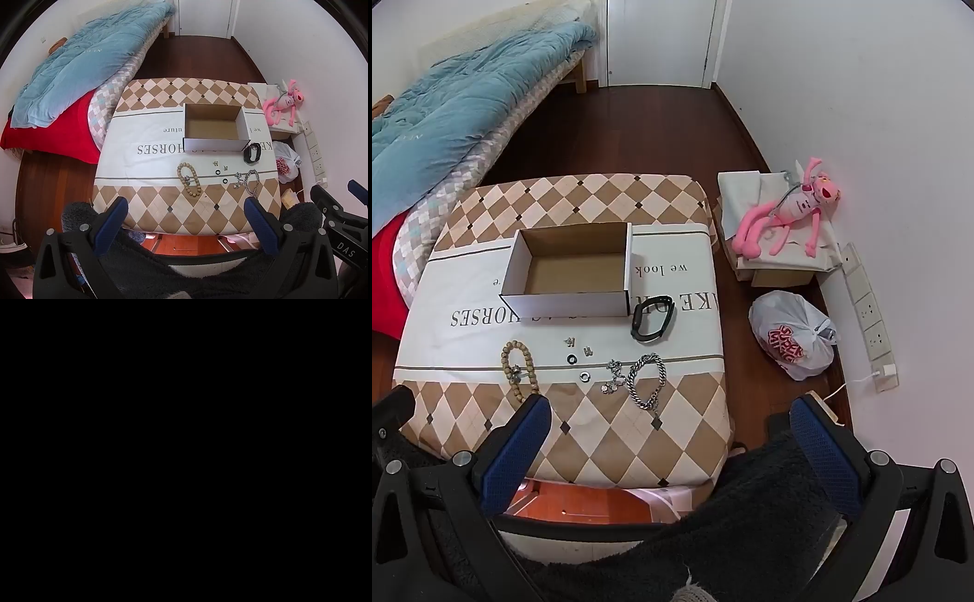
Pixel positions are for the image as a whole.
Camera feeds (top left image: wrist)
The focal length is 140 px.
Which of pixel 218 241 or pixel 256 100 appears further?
pixel 218 241

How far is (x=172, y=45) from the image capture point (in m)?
1.536

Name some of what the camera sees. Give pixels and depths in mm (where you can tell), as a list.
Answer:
- open cardboard box (215, 140): 351 mm
- white plastic bag (286, 164): 668 mm
- wooden bead bracelet (189, 179)
- blue duvet (75, 69)
- pink plush toy (284, 103): 750 mm
- table (161, 212): 344 mm

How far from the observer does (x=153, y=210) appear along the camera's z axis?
0.345 metres

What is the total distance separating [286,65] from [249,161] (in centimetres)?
102.9

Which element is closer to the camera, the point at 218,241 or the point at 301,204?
the point at 301,204

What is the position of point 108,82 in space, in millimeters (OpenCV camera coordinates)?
(-348, -337, 512)

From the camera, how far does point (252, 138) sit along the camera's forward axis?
16.97 inches

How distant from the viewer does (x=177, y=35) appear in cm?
171.6

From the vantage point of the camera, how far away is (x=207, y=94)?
504mm

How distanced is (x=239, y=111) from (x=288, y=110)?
2.315 ft

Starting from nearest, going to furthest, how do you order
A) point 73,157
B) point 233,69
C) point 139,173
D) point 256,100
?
point 139,173 → point 256,100 → point 73,157 → point 233,69

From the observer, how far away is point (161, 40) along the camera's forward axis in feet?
5.329

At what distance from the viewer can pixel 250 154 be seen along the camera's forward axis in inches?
14.73

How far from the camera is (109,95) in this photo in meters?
0.501

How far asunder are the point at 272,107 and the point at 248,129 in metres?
0.666

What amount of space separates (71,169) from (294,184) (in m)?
1.697

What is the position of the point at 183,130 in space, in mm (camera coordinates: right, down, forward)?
(-4, -67, 362)
